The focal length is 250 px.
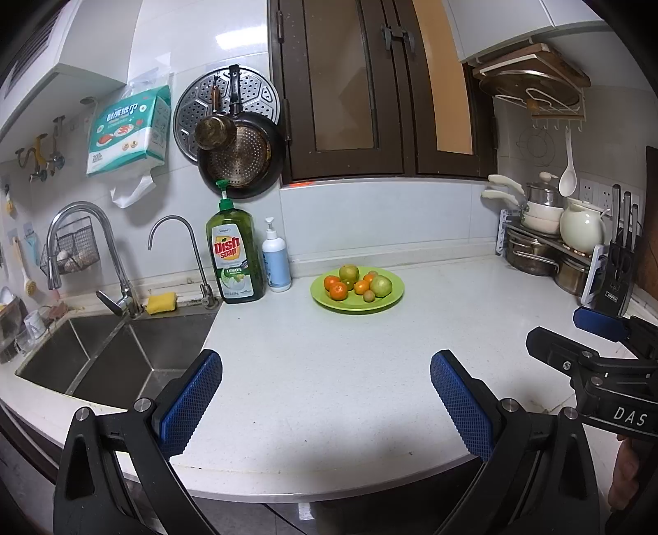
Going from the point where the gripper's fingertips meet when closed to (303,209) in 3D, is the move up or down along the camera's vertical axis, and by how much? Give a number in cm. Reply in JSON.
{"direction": "up", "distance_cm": 22.2}

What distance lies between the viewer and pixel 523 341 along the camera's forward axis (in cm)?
36.6

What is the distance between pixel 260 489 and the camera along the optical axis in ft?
0.666

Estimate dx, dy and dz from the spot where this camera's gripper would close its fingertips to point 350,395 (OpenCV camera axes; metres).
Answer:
(0.035, 0.130, 0.201)

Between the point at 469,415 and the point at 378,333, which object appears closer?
the point at 469,415

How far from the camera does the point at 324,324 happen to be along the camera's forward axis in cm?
50.2

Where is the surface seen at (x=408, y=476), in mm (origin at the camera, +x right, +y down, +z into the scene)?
(93, 219, 208)

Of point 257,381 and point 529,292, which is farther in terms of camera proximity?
point 529,292

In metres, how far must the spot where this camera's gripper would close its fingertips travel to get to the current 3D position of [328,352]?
0.308

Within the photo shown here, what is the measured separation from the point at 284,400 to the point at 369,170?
25.34 inches

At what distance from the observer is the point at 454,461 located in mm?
212

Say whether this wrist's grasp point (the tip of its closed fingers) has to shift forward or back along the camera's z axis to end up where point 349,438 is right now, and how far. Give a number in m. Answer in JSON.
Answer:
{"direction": "forward", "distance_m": 0.136}

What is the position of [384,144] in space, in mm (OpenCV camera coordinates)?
(174, -403, 664)

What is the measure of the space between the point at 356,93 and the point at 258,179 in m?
0.405

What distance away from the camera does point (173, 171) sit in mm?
555

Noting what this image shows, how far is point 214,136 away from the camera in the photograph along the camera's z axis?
457 mm

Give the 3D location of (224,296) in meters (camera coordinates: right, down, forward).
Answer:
(-0.251, 0.042, 0.592)

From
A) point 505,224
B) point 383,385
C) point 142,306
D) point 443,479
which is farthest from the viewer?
point 505,224

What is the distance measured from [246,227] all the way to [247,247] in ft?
0.156

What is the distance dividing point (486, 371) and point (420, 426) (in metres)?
0.155

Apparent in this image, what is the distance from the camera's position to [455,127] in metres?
0.657

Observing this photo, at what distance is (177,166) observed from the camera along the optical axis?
552 millimetres

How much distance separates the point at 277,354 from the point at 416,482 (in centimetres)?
30.7

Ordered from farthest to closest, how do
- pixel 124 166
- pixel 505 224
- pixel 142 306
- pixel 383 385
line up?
pixel 505 224
pixel 142 306
pixel 124 166
pixel 383 385

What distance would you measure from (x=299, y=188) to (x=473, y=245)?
591mm

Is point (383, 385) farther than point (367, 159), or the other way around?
point (367, 159)

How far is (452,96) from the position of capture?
60.8 cm
